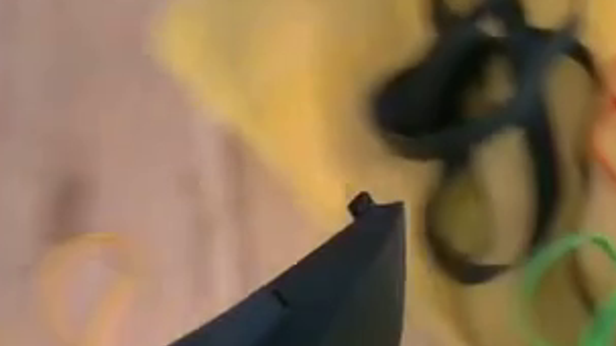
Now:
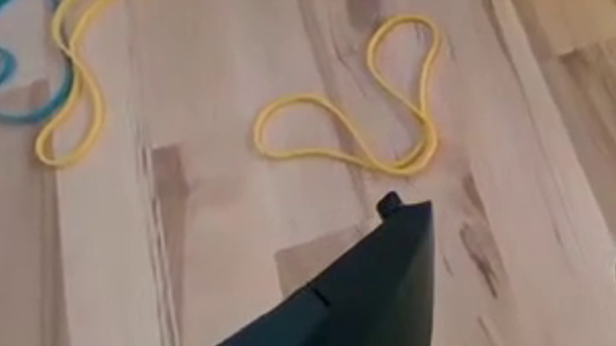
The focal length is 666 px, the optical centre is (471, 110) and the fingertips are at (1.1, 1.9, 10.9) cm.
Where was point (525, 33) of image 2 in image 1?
[236, 276]
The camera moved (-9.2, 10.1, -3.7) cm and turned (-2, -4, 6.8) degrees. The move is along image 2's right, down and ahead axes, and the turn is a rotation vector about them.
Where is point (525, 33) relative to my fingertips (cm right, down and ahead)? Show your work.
In image 1: (236, 276)
Lens distortion: small
With the camera's turn undone = (236, 276) rotated by (2, 4, -6.8) degrees = (308, 271)
Disparity in y = 271 - 33 = 238 px
Pixels from centre = 271 - 110 = 161 px
Depth = (focal length · move down - pixels from centre · move ahead) / disparity = (666 · 10.1 - 161 · (-3.7)) / 238 = (6726.6 - (-595.7)) / 238 = 7322.3 / 238 = 30.8 cm
Right of the camera = (x - centre x) · depth / focal length = (525 - 471) · 30.8 / 666 = 2.5 cm
Down from the camera = (y - centre y) · depth / focal length = (33 - 110) · 30.8 / 666 = -3.6 cm
From the fingertips = (right, down, depth) - fingertips = (2.5, -3.6, 30.8) - (1.1, 1.9, 10.9) = (1.4, -5.5, 19.9) cm
Between the fingers? no
